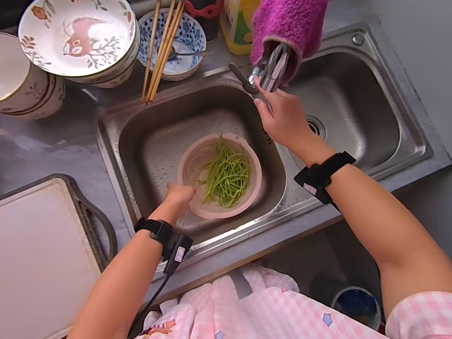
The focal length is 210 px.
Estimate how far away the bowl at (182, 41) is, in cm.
45.8
